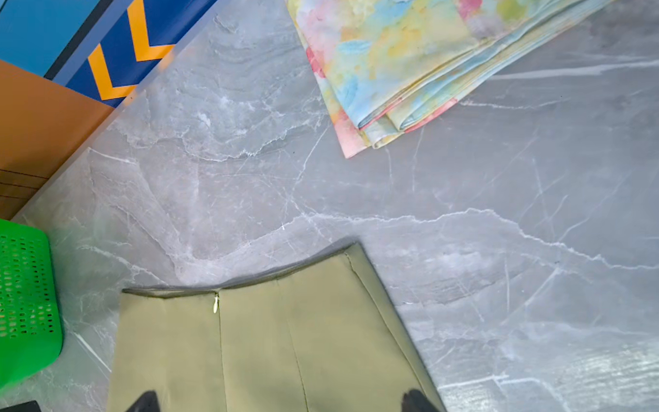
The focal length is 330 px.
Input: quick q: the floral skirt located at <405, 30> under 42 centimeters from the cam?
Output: Yes
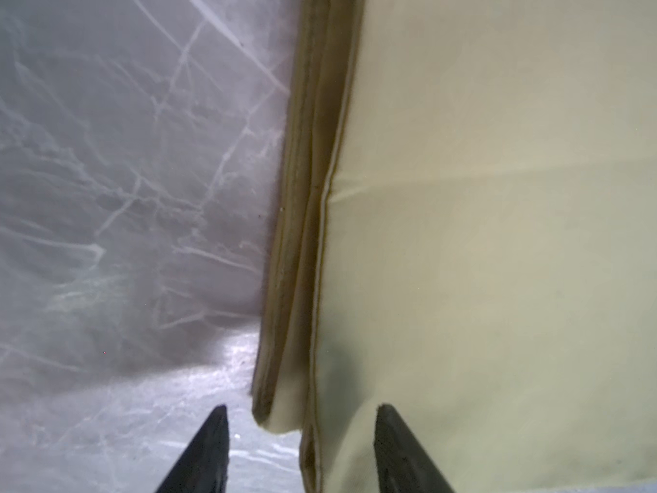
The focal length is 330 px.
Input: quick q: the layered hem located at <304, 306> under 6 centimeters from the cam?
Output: No
